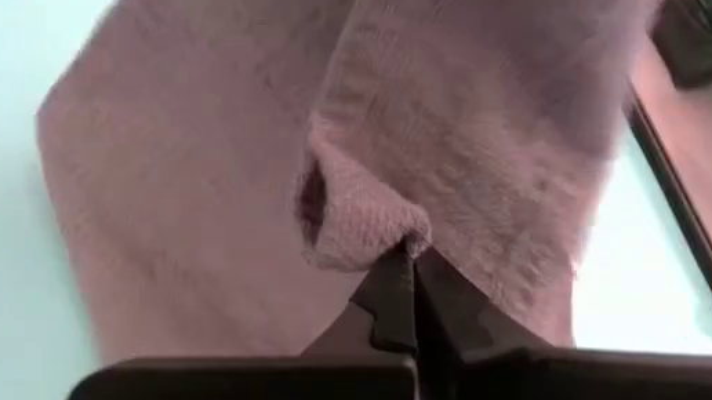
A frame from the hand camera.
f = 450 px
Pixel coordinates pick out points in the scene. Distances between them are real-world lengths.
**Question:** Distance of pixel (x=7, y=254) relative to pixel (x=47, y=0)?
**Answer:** 16.5 cm

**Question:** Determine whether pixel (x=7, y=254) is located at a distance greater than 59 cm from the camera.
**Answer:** no

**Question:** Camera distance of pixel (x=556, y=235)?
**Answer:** 13.1 cm

